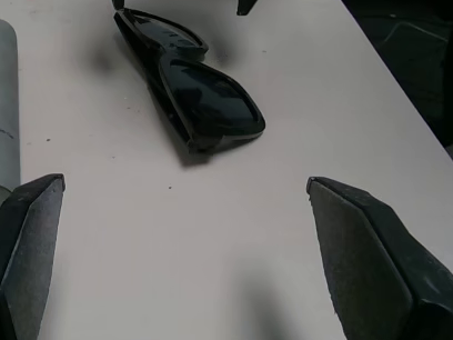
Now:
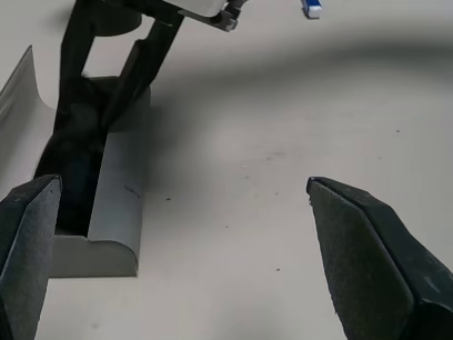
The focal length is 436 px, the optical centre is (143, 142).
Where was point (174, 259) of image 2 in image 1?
hidden
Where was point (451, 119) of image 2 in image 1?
[307, 35]
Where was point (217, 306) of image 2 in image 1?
[111, 233]
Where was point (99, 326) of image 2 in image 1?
out of view
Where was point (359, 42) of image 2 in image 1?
out of view
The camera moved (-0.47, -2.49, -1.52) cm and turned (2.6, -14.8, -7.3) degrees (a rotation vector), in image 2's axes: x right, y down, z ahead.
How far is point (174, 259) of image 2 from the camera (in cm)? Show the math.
Same point in image 1: hidden, so can't triangulate
Estimated depth ≈ 20.7 cm
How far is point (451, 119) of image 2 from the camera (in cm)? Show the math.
Same point in image 1: (307, 35)
Lens distortion: small
Corrected for the turn = (307, 35) rotated by (-2.6, 14.8, 7.3) degrees = (464, 74)
Parallax in y = 74 - 119 = -45 px
Pixels from centre = 74 - 142 = -68 px
Depth = (focal length * move down - pixels from centre * move ahead) / parallax = (436 * (-2.49) - (-68) * (-1.52)) / (-45) = (-1085.64 - 103.36) / (-45) = -1189 / (-45) = 26.4 cm
